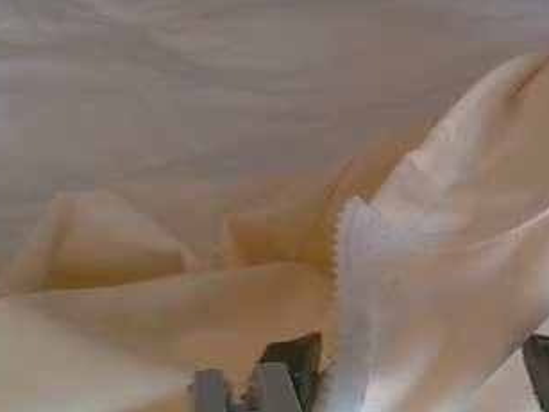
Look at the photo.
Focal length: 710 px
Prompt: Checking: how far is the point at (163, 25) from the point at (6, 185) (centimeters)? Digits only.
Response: 34.2

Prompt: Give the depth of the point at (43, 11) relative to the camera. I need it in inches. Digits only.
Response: 33.1

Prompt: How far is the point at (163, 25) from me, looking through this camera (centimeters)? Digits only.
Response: 79.0

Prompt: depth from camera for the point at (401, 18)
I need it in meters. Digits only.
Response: 0.806

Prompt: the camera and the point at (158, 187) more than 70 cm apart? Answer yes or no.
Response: No.

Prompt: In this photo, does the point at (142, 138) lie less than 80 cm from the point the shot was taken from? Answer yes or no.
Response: Yes.

